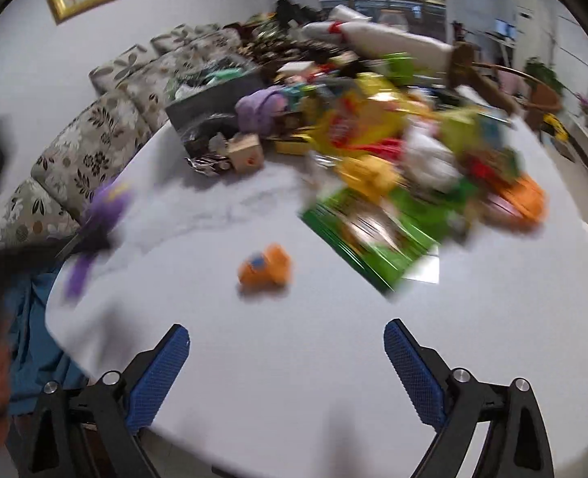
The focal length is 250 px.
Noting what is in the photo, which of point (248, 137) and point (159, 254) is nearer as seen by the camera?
point (159, 254)

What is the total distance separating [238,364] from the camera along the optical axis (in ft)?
0.546

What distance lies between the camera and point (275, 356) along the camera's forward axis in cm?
16.6

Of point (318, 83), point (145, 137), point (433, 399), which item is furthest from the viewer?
point (145, 137)

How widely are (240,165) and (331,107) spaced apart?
0.125 metres

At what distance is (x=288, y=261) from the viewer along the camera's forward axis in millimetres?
199

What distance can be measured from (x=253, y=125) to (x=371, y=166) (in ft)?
0.519

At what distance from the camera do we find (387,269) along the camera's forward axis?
18.0cm

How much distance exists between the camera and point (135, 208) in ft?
1.013

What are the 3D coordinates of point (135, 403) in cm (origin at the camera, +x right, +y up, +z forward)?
(-5.0, -5.0, 5.3)

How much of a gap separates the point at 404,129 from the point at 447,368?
0.763 feet

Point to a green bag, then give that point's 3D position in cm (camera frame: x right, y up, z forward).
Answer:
[372, 235], at (6.4, 0.4, 19.7)

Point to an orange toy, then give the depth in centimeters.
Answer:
(263, 266), 18.8 centimeters

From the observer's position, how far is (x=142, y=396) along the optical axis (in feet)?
0.192

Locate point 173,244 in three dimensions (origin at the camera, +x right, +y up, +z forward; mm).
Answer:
(-130, -5, 250)

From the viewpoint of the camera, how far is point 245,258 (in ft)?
0.727

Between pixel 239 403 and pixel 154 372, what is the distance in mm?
106

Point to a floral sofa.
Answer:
(93,137)

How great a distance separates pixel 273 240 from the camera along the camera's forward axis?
8.96 inches

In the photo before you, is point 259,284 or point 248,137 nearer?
point 259,284
